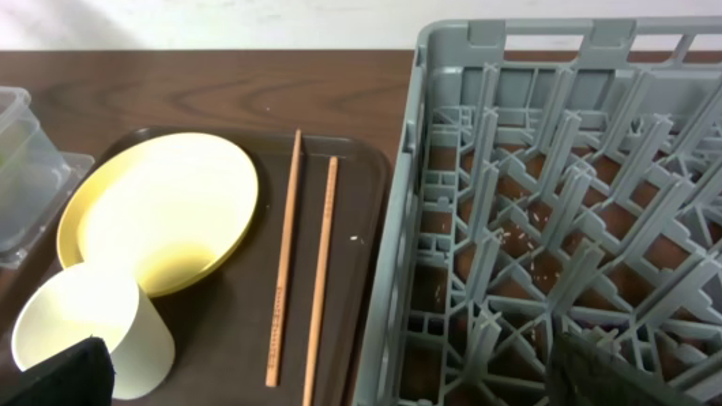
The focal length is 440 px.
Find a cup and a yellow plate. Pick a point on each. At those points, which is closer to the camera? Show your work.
Cup: pixel (89, 303), depth ≈ 28.6 cm
Yellow plate: pixel (155, 217), depth ≈ 41.2 cm
Depths: 28.6 < 41.2
Closer: cup
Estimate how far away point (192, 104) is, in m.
0.52
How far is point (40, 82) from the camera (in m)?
0.60
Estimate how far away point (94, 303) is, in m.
0.28
